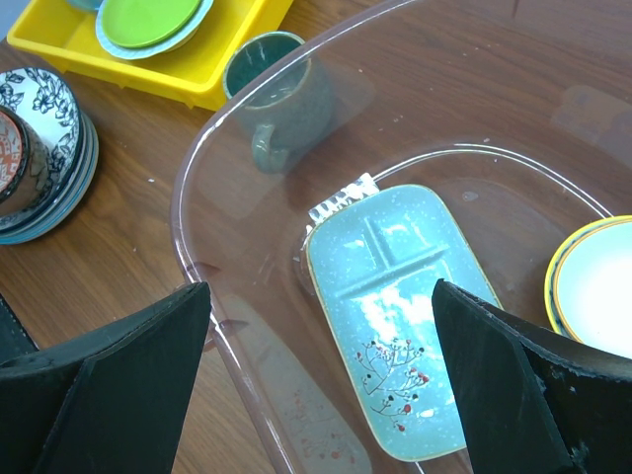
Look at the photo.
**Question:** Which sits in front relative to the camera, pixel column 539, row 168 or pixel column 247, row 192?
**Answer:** pixel column 247, row 192

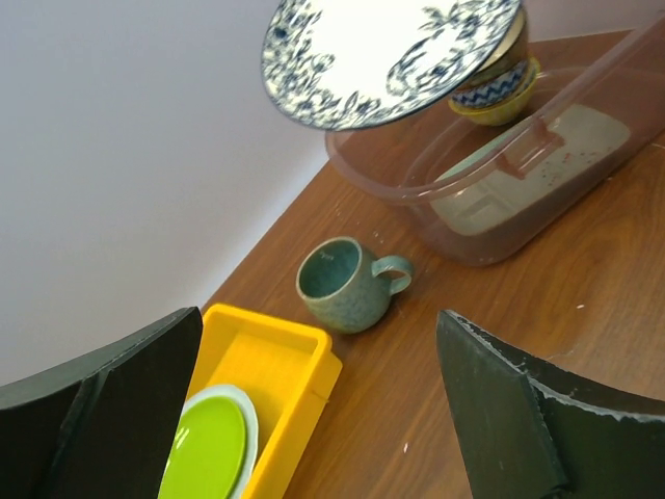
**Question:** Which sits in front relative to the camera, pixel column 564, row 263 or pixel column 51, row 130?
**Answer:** pixel column 564, row 263

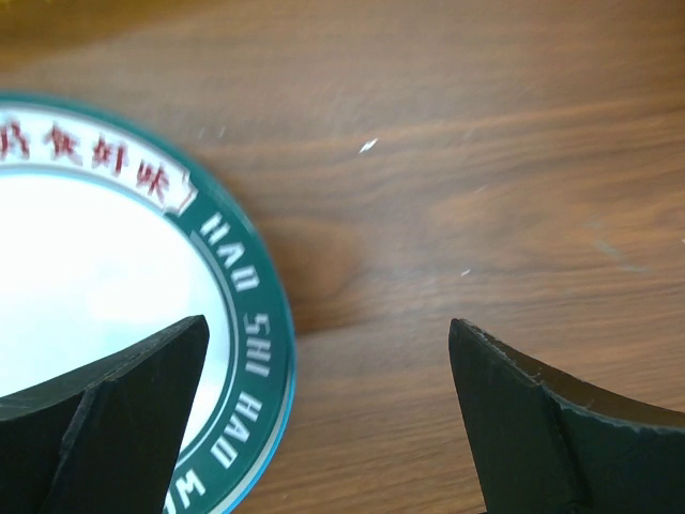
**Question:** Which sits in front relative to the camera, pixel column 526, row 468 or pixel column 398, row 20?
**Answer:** pixel column 526, row 468

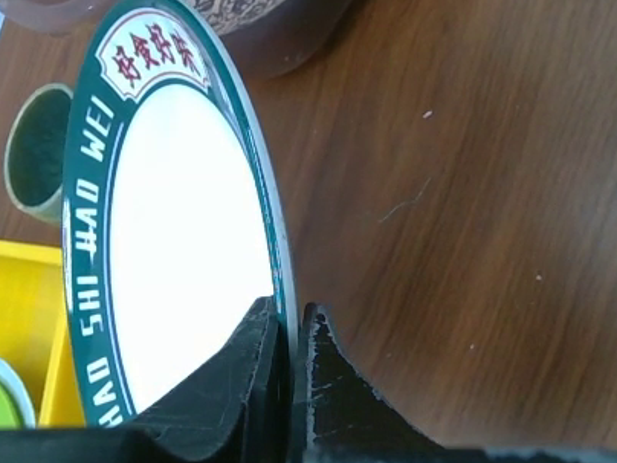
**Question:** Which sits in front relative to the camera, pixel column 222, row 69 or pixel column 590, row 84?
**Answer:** pixel column 222, row 69

